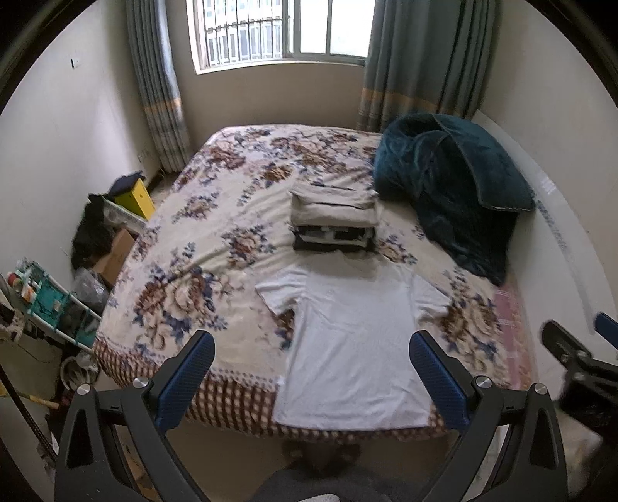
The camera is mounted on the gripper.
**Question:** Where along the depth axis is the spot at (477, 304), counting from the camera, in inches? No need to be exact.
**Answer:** 28

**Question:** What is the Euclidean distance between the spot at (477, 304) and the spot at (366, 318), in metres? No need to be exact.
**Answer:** 0.46

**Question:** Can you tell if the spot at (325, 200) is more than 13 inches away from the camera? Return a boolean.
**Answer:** true

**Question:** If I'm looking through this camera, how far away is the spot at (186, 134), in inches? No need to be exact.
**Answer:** 64

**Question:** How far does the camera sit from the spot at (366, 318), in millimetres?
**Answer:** 687

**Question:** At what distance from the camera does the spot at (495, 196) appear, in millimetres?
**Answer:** 709

